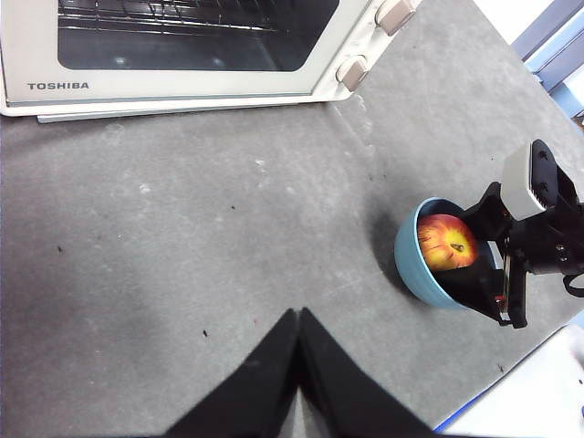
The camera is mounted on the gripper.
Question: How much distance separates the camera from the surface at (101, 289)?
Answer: Approximately 31.0 cm

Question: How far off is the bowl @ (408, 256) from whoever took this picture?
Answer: Approximately 39.4 cm

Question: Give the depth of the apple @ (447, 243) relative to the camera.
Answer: Approximately 40.5 cm

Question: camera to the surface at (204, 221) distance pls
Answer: Approximately 37.8 cm

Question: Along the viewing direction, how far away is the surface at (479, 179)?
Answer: Approximately 62.5 cm

